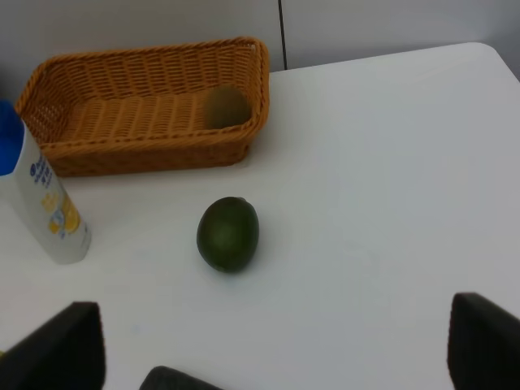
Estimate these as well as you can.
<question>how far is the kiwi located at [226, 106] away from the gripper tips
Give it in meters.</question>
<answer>The gap is 0.431 m.</answer>
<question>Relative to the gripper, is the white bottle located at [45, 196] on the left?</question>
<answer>Yes.</answer>
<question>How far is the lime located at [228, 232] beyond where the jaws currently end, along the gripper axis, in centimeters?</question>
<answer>28.5 cm along the approach axis.</answer>
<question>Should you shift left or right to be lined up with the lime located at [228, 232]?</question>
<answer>Left, that's it.</answer>
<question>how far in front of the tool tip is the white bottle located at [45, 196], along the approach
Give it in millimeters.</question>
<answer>293 mm.</answer>
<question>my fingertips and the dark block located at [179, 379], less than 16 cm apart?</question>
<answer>No.</answer>
